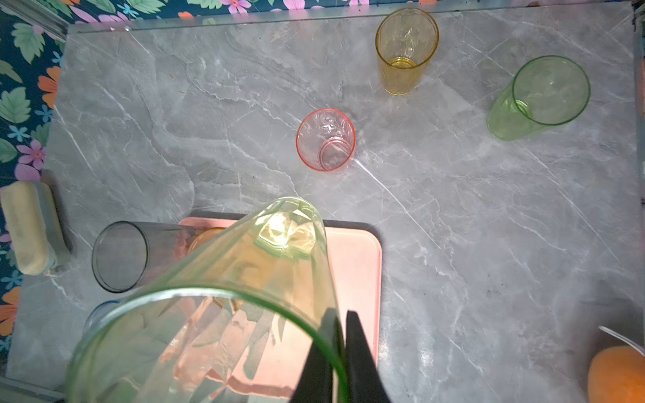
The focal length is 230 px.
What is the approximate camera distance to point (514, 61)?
37.1 centimetres

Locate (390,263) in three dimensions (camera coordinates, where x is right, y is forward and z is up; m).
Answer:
(0.087, 0.368, -0.104)

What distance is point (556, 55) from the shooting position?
362 millimetres

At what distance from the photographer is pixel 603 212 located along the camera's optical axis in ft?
1.085

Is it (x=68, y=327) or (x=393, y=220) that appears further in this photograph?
(x=68, y=327)

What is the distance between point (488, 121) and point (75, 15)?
3.010 feet

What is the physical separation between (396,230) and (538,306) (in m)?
0.224

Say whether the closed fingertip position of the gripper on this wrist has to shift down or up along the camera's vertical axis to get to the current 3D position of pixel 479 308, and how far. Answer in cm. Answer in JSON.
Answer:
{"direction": "down", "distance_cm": 11.1}

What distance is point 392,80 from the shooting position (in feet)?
1.140

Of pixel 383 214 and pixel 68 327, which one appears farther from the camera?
pixel 68 327

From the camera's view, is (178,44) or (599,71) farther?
(178,44)

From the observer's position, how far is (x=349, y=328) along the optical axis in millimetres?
81

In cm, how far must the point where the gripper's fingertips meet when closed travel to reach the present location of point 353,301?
29.7

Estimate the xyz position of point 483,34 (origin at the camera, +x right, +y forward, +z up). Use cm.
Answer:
(24.6, 38.2, 25.5)

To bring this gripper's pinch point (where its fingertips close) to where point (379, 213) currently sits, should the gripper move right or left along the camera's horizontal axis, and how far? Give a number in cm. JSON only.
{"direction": "right", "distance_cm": 7.1}

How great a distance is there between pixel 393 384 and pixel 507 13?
59.6 centimetres

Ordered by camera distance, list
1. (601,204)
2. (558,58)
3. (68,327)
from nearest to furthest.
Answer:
(558,58) < (601,204) < (68,327)

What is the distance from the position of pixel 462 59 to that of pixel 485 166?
17.6 centimetres

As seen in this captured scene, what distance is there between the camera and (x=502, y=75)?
37.2 centimetres

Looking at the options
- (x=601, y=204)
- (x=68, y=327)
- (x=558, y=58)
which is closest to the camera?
(x=558, y=58)

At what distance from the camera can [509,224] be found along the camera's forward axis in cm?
34.8

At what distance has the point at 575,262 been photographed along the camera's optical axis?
33.0cm

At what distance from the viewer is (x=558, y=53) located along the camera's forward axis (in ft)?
1.187

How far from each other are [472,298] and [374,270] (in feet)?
0.493

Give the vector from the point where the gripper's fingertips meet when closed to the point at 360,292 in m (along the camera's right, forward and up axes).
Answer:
(0.039, 0.273, -0.098)

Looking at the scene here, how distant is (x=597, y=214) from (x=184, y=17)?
2.758 ft

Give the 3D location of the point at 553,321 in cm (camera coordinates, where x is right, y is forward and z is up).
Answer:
(31.1, 32.7, -17.2)
